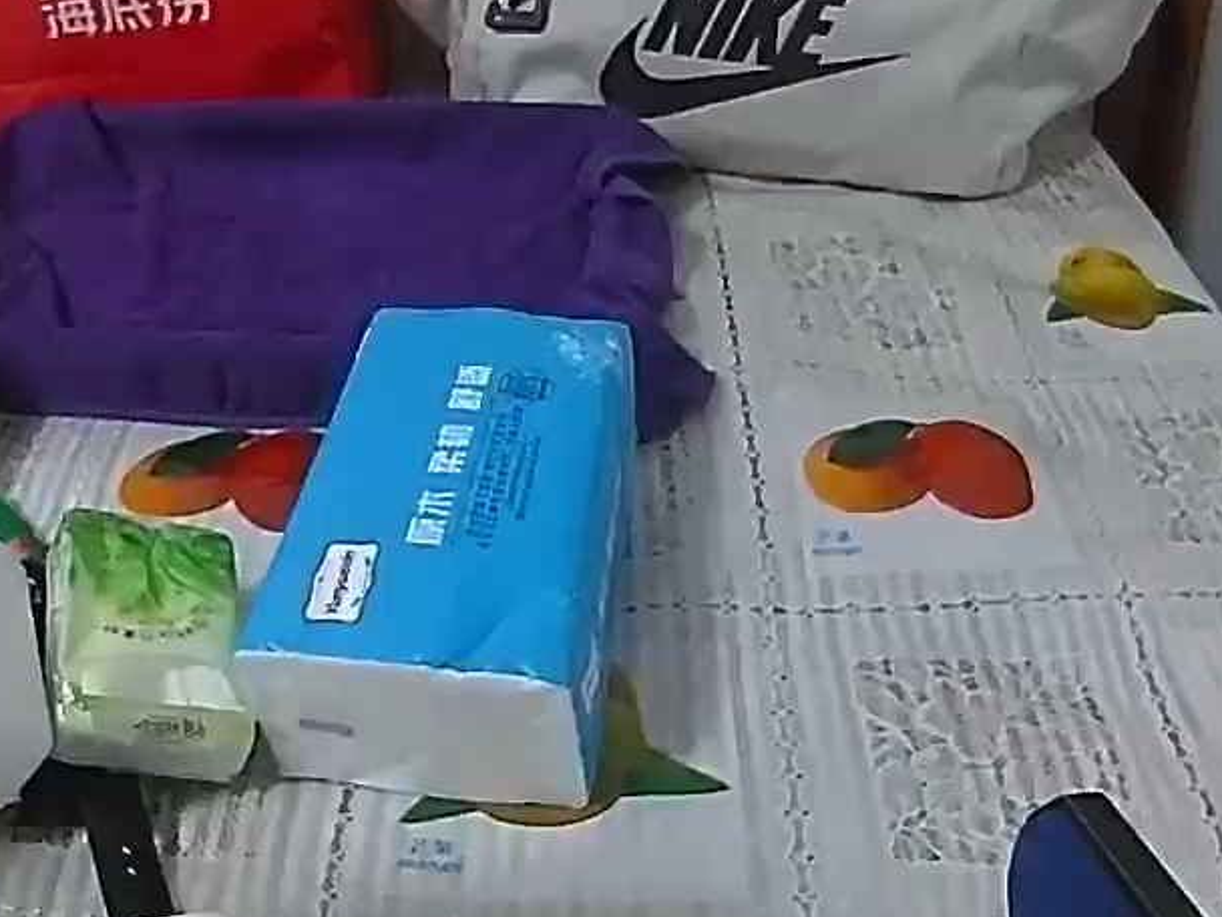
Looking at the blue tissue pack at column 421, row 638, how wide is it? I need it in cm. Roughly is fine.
Somewhere near 9 cm.
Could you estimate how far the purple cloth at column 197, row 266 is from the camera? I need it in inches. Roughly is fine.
That's 22 in.
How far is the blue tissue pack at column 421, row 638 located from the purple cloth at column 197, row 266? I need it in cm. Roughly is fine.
approx 30 cm
